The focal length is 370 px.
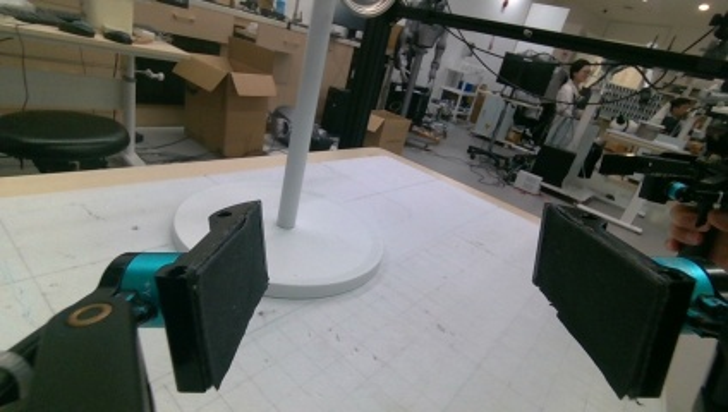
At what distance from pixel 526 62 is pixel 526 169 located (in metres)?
1.04

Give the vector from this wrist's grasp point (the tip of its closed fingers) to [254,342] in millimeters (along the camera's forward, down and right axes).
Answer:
(138, 85, -84)

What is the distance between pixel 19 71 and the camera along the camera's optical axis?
5.050 feet

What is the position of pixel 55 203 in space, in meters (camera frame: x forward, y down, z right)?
(0.340, -0.002, -0.284)

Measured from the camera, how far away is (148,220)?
0.35 metres

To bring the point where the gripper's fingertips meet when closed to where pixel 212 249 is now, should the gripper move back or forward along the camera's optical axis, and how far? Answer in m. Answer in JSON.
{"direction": "back", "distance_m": 0.041}

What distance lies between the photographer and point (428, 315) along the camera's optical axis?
324mm

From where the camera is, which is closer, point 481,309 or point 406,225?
point 481,309

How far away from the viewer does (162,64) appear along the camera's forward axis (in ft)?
7.42

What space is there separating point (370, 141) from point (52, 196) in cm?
250.6

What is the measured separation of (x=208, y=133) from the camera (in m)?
2.32

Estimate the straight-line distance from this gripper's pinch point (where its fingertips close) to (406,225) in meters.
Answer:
0.37

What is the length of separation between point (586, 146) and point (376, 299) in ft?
12.70

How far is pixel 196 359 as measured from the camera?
6.7 centimetres

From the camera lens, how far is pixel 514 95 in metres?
3.85

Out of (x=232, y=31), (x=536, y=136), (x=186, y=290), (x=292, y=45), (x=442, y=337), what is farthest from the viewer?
(x=536, y=136)

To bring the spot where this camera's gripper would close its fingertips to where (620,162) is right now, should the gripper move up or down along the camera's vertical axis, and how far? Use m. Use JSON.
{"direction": "up", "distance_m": 0.053}

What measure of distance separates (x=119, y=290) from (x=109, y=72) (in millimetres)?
2317

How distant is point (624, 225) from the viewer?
303.9 cm

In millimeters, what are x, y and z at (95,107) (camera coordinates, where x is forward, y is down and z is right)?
(1726, -461, -1256)

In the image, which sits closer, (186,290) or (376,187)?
(186,290)

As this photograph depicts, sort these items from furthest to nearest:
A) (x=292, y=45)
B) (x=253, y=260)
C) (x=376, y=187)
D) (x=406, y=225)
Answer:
(x=292, y=45)
(x=376, y=187)
(x=406, y=225)
(x=253, y=260)

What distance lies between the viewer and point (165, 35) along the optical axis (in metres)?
2.20

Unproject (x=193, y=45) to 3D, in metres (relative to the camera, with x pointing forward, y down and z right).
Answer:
(2.436, -1.056, -1.125)

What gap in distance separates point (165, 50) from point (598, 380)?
5.397ft

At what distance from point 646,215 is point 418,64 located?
2.58 m

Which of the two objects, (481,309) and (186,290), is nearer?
(186,290)
